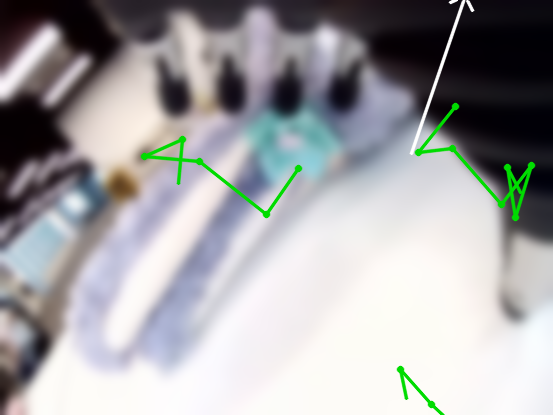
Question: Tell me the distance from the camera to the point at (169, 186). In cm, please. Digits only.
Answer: 15.4

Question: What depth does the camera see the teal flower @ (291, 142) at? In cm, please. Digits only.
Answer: 16.9

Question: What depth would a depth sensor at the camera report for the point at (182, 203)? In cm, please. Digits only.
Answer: 15.3

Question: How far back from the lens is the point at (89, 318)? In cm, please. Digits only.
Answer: 13.9

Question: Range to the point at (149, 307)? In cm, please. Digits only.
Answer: 15.8

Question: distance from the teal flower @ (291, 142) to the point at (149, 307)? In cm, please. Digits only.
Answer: 10.3

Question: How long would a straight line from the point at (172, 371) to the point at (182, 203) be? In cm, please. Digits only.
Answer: 9.4

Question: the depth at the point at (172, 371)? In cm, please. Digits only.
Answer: 17.4

